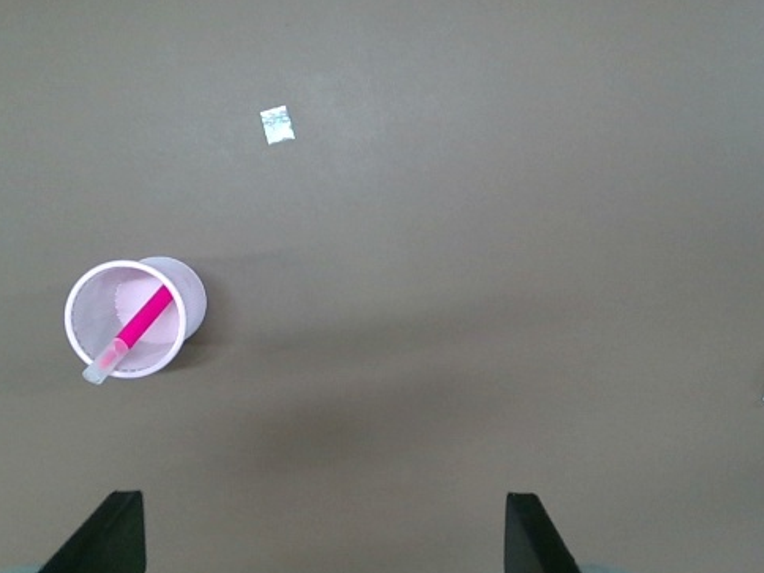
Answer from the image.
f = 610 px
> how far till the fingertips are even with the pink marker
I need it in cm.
About 28.6 centimeters, forward only.
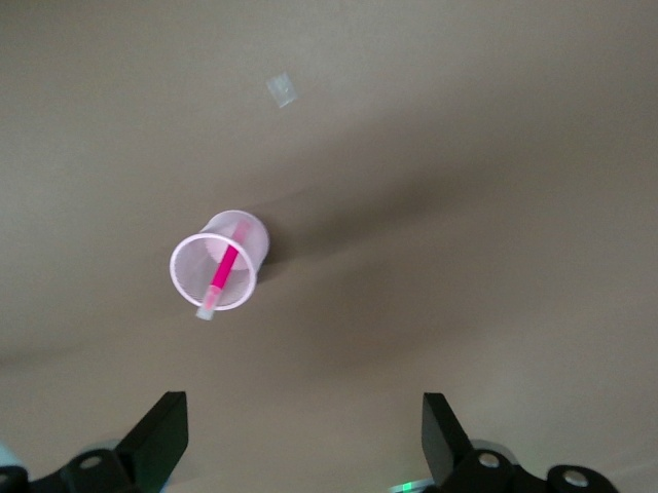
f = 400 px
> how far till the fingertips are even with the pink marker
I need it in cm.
About 25.5 centimeters, forward only.
